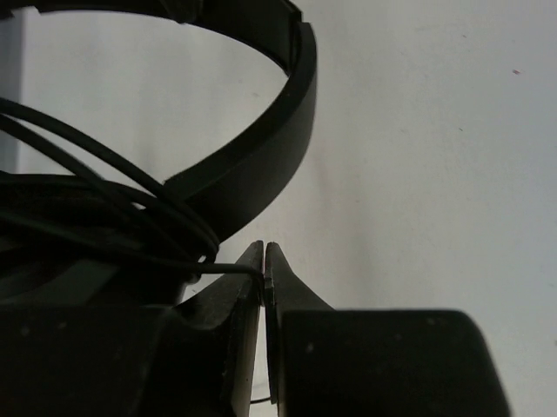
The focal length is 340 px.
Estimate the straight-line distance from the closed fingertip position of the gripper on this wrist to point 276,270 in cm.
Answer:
4.2

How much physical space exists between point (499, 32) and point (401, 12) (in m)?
0.118

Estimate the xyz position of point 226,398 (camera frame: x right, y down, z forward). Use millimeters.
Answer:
(-11, 38, 70)

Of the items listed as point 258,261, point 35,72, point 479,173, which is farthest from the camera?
point 479,173

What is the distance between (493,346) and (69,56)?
47.0cm

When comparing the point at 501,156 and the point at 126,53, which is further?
the point at 501,156

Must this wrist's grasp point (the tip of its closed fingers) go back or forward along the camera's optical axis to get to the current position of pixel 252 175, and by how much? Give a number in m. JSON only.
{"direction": "back", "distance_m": 0.052}

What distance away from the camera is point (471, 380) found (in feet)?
0.097

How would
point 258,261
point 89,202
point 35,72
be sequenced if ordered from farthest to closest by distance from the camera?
point 35,72 → point 258,261 → point 89,202

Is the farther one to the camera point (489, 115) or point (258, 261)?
point (489, 115)

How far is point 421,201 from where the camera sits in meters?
0.330

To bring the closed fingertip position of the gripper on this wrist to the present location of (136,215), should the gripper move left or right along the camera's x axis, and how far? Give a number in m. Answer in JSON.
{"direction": "left", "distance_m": 0.029}

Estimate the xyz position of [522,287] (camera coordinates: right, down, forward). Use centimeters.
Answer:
(24.1, 7.3, 33.3)

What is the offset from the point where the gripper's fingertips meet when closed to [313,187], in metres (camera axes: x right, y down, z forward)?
(0.038, -0.041, 0.165)

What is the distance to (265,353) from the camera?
4.8cm

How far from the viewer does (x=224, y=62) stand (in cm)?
31.9

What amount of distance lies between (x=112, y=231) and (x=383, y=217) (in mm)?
272

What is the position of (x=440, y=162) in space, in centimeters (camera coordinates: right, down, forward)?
(16.3, -5.2, 34.0)

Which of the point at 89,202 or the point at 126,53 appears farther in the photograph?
the point at 126,53

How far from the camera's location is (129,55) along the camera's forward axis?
306 millimetres

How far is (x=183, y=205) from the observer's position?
87 mm

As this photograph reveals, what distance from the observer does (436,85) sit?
1.161 feet

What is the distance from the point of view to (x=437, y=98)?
351 millimetres

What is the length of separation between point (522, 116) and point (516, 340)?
0.766 feet

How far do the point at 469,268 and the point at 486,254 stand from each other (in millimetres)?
25

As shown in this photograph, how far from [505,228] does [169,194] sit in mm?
362

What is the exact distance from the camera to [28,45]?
0.961ft
